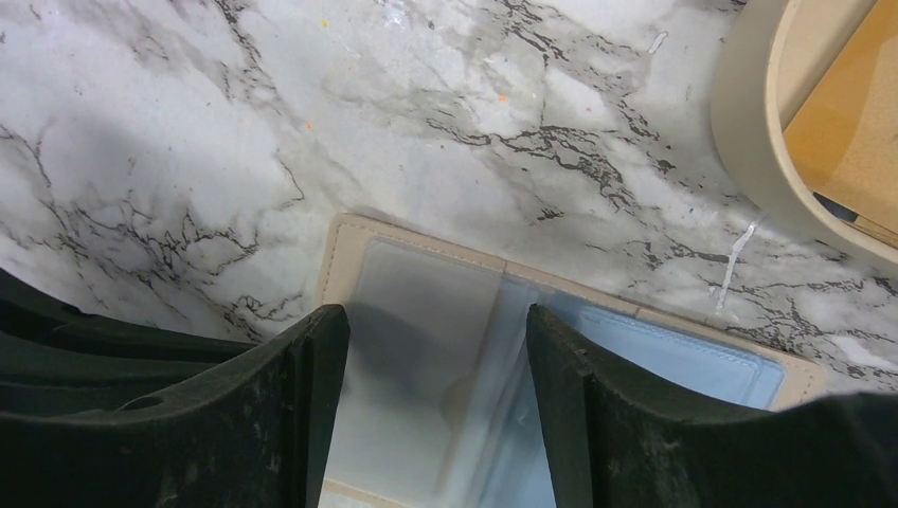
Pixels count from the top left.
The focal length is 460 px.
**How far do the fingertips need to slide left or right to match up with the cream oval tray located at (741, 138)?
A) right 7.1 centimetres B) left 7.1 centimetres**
A

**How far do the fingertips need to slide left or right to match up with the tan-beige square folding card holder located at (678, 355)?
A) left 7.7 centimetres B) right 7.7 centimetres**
B

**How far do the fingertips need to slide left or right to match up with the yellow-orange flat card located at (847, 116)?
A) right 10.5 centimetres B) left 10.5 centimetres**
A

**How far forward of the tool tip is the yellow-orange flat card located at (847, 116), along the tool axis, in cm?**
1.9 centimetres

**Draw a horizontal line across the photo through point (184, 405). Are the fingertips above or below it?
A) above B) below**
A

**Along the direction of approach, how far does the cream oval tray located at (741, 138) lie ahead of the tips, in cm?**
0.6 centimetres

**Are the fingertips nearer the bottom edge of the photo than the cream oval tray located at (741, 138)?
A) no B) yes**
B

